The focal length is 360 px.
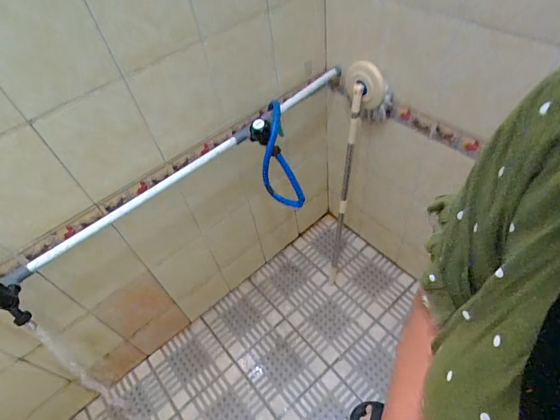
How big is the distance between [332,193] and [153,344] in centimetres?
96.2

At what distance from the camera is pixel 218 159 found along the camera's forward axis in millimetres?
998

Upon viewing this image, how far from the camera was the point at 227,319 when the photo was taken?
1.448 m

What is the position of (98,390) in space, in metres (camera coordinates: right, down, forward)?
(-0.667, 0.661, 1.305)

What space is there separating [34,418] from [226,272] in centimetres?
77.1

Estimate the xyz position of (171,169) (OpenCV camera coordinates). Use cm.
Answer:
(-29.2, -10.9, 96.2)

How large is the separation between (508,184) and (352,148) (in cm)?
92.5

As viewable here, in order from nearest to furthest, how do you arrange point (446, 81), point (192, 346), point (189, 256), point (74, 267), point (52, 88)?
point (52, 88), point (446, 81), point (74, 267), point (189, 256), point (192, 346)

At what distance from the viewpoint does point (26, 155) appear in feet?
2.374

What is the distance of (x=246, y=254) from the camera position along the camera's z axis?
1.449 metres

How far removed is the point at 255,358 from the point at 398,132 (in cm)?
94.2

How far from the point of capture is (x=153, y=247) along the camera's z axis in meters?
1.115

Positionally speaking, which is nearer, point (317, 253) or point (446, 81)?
point (446, 81)

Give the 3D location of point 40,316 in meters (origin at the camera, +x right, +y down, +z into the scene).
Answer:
(-0.625, 0.279, 0.929)

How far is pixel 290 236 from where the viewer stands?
1.575 metres

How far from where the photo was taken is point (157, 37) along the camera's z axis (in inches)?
34.17

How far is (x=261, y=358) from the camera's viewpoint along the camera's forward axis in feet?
4.315

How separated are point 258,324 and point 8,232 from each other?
90.1 cm

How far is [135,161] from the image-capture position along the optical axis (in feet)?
2.939

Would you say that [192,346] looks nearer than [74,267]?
No

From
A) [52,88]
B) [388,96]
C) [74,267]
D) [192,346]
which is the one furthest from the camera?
[192,346]

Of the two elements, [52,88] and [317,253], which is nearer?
[52,88]

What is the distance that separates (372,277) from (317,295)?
0.258 metres
